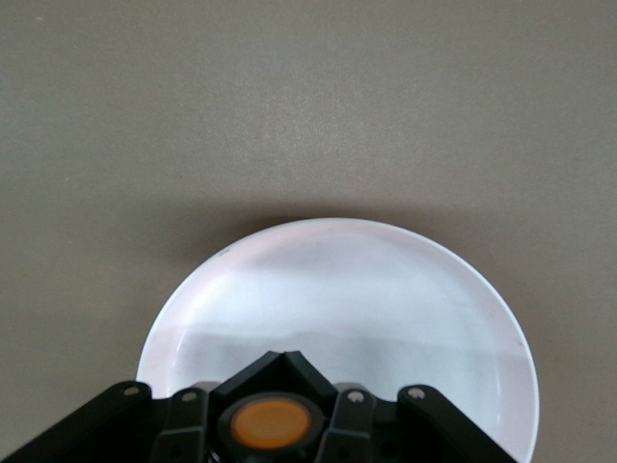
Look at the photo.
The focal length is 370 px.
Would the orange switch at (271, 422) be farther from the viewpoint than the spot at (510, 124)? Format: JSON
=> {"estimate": false}
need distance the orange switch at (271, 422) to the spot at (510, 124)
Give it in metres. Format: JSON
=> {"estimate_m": 0.158}
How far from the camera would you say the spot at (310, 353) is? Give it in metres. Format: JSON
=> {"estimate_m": 0.180}
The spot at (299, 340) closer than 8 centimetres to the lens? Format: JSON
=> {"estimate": false}
